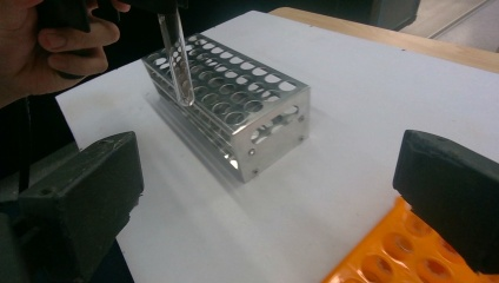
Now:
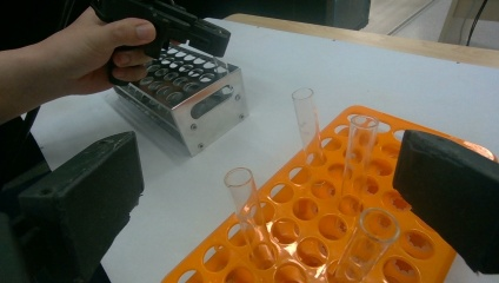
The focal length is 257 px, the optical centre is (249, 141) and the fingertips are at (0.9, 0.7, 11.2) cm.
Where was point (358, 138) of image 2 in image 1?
out of view
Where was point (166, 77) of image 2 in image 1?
[222, 89]
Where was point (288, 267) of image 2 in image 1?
out of view
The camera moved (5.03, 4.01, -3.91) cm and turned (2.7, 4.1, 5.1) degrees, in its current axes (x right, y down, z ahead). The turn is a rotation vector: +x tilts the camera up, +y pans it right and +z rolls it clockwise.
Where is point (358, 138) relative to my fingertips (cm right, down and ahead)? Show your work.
Match in image 1: out of view, so can't triangulate
Estimated depth ≈ 14.8 cm
Right of the camera = (x - centre x) × depth / focal length = (358 - 249) × 14.8 / 257 = 6.3 cm
Down from the camera = (y - centre y) × depth / focal length = (138 - 141) × 14.8 / 257 = -0.2 cm
From the fingertips = (right, down, depth) - fingertips = (6.3, -0.2, 14.8) - (0.9, 0.7, 11.2) = (5.4, -0.9, 3.6) cm
Between the fingers? no
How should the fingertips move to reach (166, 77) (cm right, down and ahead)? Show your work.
Match in image 1: (222, 89)
Lens distortion: small
With the camera's turn undone = (222, 89) rotated by (-2.7, -4.1, -5.1) degrees = (200, 104)
Disparity in x = 200 - 166 = 34 px
Pixels from centre = 200 - 249 = -49 px
Depth = (focal length × move right - pixels from centre × move ahead) / disparity = (257 × 5.03 - (-49) × (-3.91)) / 34 = (1292.71 - 191.59) / 34 = 1101.12 / 34 = 32.4 cm
Right of the camera = (x - centre x) × depth / focal length = (166 - 249) × 32.4 / 257 = -10.5 cm
Down from the camera = (y - centre y) × depth / focal length = (77 - 141) × 32.4 / 257 = -8.1 cm
From the fingertips = (right, down, depth) - fingertips = (-10.5, -8.1, 32.4) - (0.9, 0.7, 11.2) = (-11.4, -8.8, 21.2) cm
Between the fingers? no
